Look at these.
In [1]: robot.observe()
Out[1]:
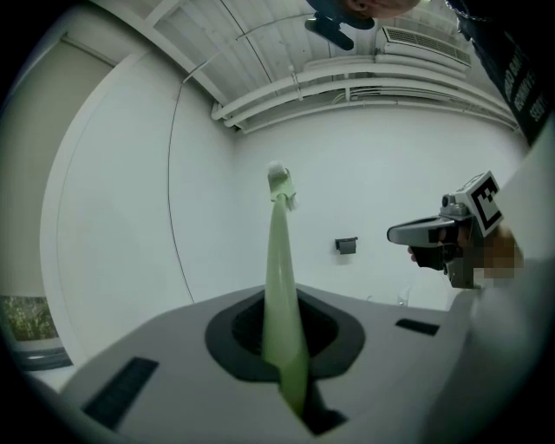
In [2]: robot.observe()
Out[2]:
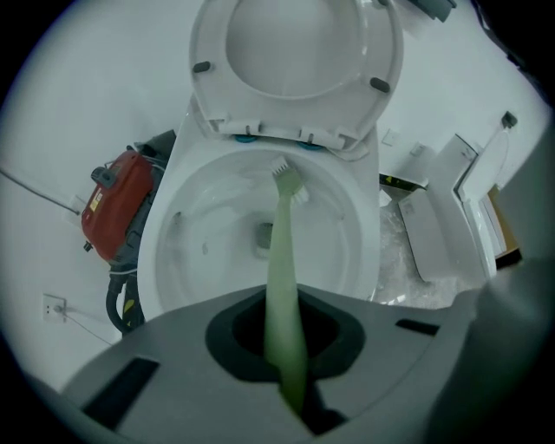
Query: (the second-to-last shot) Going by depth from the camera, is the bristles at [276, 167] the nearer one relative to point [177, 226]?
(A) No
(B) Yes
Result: B
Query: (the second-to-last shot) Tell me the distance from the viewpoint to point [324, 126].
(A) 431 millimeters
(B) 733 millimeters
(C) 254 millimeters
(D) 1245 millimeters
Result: D
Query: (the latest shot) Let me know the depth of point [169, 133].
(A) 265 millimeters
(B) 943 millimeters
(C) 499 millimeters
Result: A
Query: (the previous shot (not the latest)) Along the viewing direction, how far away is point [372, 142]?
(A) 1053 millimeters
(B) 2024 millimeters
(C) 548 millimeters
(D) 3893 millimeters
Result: A
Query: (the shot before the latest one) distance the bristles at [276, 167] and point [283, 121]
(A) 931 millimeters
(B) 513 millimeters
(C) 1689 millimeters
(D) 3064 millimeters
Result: C
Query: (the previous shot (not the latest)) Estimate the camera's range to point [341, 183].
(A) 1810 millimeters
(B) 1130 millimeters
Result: B
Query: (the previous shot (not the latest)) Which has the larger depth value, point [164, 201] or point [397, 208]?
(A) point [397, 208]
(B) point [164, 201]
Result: A
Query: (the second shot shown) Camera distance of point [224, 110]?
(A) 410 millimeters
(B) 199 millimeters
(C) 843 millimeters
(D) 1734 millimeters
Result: B
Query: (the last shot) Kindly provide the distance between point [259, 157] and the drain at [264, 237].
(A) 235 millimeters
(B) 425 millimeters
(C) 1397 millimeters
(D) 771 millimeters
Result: A
